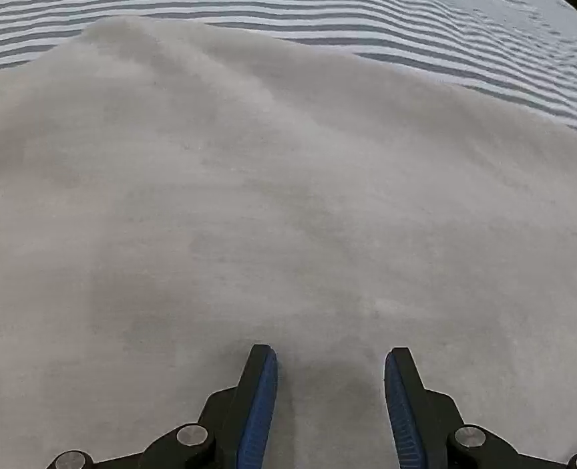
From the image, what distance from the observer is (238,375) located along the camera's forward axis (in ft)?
0.395

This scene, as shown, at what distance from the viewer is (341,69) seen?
0.716ft

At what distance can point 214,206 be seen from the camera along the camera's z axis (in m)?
0.152

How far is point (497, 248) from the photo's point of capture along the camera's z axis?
0.164 metres

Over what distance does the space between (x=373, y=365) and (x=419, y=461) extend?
0.058m

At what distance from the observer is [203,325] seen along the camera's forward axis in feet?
0.415

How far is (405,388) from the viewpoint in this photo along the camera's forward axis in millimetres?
93

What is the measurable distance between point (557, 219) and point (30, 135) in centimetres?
26.6

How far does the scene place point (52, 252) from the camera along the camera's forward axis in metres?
0.131

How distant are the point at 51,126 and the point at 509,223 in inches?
8.69

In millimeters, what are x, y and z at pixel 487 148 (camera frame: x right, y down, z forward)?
(109, -48, 204)

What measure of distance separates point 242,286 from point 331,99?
4.49 inches

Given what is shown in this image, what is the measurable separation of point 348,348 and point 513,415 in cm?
6.9

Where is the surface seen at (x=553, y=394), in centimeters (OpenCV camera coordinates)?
(10.5, 6.4, 13.0)

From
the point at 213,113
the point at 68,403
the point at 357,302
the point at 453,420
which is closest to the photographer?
the point at 453,420

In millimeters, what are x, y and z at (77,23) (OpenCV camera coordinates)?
(-144, -141, 222)

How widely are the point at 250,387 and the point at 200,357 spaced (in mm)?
32

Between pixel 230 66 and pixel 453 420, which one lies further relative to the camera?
pixel 230 66

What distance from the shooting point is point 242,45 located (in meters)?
0.213

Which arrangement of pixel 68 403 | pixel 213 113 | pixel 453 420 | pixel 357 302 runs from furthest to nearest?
pixel 213 113, pixel 357 302, pixel 68 403, pixel 453 420

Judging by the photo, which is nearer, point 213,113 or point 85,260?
point 85,260

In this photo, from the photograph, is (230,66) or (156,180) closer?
(156,180)

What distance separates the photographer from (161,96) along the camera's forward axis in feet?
0.608
